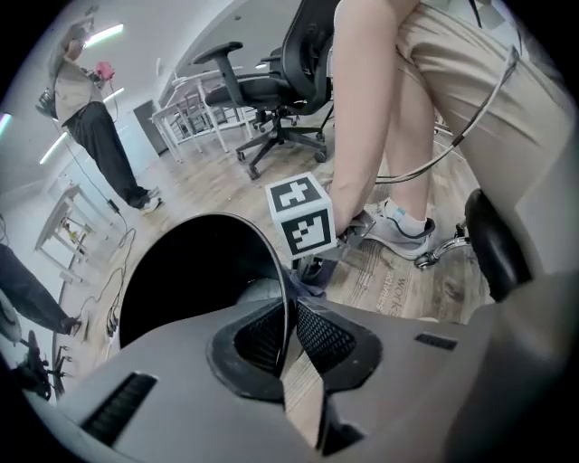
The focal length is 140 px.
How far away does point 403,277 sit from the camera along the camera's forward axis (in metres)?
0.29

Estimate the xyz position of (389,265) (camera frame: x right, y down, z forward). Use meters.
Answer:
(0.266, 0.093, 0.317)

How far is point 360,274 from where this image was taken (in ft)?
1.05

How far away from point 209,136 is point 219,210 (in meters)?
3.29

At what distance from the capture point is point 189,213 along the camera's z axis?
64.0cm

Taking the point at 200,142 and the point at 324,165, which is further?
the point at 200,142

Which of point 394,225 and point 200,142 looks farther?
point 200,142

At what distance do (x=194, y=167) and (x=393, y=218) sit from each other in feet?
5.43

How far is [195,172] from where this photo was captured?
105.8 centimetres

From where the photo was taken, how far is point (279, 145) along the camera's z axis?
1008mm

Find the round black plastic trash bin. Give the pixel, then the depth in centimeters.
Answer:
[194,270], 18.0 centimeters

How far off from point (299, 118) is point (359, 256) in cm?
206.5

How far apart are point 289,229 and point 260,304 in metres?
0.08

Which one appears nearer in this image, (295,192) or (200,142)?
(295,192)

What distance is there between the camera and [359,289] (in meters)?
0.30

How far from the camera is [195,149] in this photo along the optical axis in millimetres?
1866

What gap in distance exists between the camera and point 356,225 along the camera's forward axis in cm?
21.3

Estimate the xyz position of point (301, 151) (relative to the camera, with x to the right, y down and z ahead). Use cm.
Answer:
(7.4, -54.2, 84.8)
